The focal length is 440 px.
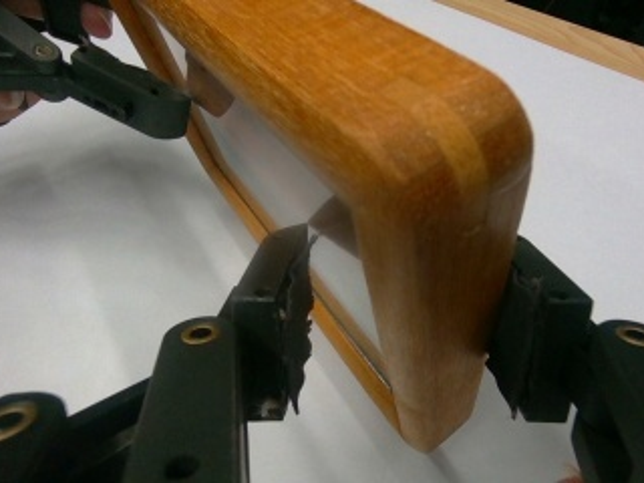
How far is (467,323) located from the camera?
0.07m

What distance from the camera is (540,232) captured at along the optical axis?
0.21 metres

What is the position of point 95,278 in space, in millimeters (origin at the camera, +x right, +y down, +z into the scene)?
(-111, 18, 221)

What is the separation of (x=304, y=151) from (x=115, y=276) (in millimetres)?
191

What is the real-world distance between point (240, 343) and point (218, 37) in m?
0.05

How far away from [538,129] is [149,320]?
0.24 m

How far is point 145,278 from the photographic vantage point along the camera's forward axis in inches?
8.55

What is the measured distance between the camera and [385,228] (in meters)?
0.05

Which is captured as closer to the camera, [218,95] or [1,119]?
[218,95]

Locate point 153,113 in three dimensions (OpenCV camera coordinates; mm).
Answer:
(-61, -47, 163)

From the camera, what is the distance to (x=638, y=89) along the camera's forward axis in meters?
0.28

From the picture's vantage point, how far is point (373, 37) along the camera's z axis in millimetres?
63

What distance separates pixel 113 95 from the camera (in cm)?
15.9

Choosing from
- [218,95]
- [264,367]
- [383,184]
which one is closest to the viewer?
[383,184]

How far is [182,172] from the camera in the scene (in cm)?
27.1

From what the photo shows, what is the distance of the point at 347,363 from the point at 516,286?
100 millimetres

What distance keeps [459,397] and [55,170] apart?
11.27 inches

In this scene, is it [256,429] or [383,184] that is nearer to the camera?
[383,184]

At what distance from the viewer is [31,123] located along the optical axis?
0.33 metres

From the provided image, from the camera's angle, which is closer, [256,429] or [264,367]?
[264,367]

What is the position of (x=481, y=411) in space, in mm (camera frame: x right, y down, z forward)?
(59, 62, 156)

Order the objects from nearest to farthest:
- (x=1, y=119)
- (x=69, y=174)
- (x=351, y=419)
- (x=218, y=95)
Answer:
1. (x=218, y=95)
2. (x=351, y=419)
3. (x=1, y=119)
4. (x=69, y=174)

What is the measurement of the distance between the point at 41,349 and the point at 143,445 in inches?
7.09
